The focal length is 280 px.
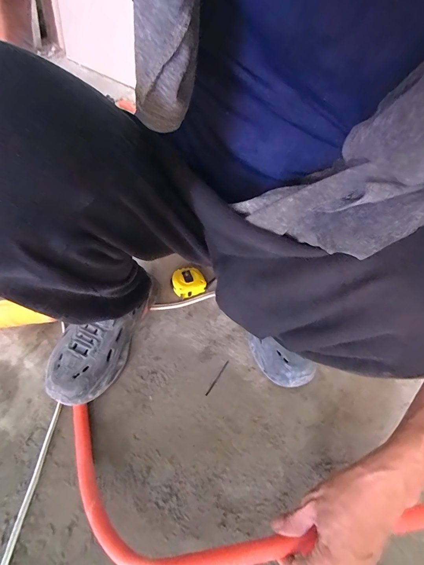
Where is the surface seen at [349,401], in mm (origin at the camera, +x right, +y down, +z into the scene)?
(239, 207, 495)

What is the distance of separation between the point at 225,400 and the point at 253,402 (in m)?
0.047

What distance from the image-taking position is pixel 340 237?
0.605ft

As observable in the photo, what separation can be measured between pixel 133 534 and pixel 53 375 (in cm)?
24.5

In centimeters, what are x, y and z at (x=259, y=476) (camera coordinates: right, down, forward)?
(7.0, 28.8, 42.3)

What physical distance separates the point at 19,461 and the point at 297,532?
395 millimetres

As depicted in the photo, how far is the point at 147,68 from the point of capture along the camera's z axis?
0.167m

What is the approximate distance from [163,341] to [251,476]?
0.260m

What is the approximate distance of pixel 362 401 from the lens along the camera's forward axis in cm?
49.4

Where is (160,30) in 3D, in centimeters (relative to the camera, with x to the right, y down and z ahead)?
(-2.7, -13.3, 15.0)

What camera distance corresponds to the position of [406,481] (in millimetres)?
275

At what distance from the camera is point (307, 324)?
9.14 inches

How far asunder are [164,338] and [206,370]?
10.2cm

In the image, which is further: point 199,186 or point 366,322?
point 199,186

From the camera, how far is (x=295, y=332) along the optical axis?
248 millimetres

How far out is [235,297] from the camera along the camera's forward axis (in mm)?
281

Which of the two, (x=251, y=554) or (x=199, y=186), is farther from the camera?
(x=251, y=554)

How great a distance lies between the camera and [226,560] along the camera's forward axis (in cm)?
31.7

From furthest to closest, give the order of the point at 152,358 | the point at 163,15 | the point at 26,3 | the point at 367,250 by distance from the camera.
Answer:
the point at 152,358 > the point at 26,3 > the point at 367,250 > the point at 163,15

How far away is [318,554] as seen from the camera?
0.279 metres

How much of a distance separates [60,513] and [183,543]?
17.4cm

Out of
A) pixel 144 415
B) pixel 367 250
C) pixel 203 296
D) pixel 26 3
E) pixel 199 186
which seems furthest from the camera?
pixel 203 296

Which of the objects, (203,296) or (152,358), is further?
(203,296)
